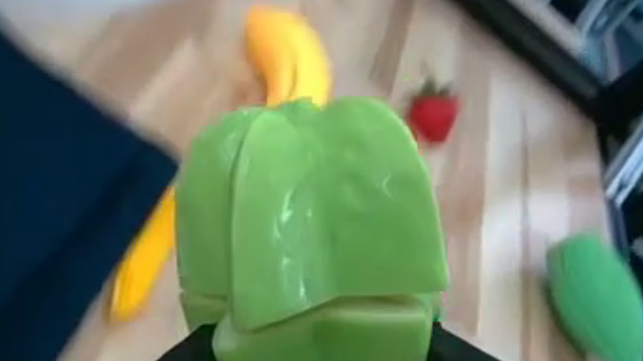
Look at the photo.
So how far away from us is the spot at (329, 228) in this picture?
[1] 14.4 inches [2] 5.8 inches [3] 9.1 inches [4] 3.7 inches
[4] 3.7 inches

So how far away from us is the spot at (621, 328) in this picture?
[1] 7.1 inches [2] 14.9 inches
[2] 14.9 inches

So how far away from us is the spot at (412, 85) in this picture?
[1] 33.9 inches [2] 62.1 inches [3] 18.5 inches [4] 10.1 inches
[3] 18.5 inches

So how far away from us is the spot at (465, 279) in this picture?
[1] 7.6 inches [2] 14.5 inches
[2] 14.5 inches

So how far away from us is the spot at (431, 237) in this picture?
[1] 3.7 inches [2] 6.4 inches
[1] 3.7 inches

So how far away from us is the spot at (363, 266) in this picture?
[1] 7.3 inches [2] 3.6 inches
[2] 3.6 inches

